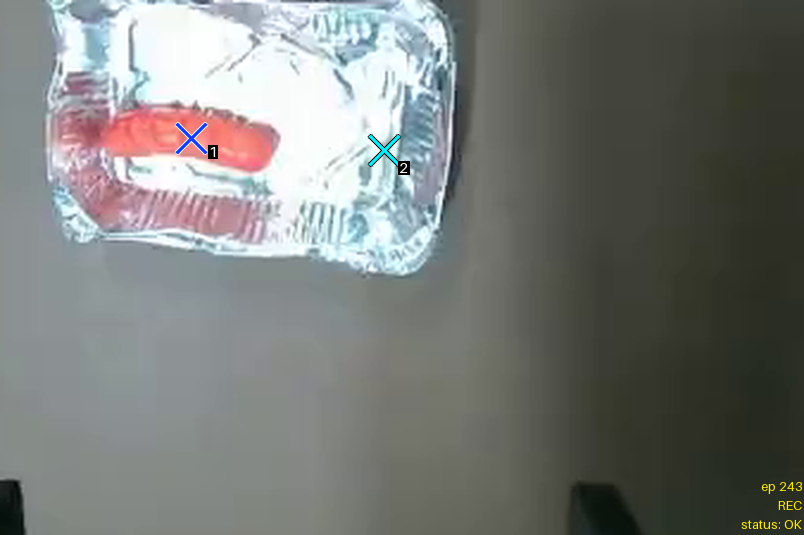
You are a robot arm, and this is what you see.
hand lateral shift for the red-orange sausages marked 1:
left 9.2cm
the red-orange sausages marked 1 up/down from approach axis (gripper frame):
up 3.6cm
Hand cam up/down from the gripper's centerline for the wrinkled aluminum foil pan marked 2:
up
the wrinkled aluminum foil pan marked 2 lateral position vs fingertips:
right 2.1cm
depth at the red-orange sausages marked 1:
54.2cm
